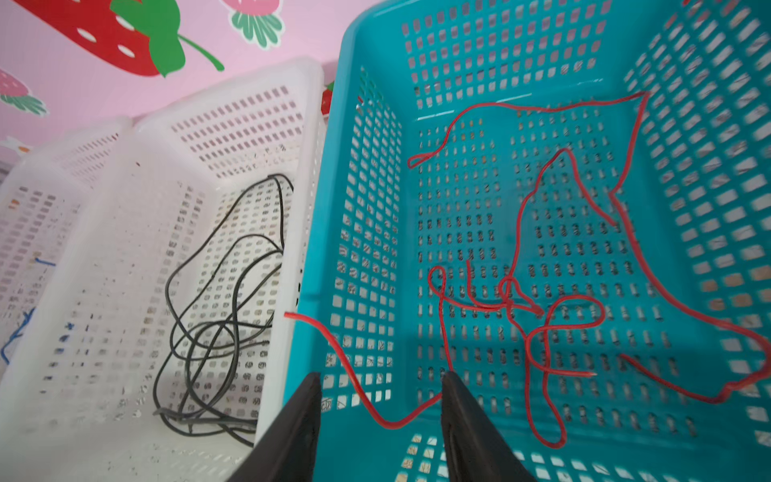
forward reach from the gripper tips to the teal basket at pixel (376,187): 0.16 m
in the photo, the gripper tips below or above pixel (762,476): above
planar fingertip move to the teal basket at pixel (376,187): 0.01 m to the left, 0.02 m up
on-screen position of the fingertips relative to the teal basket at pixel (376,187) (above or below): below
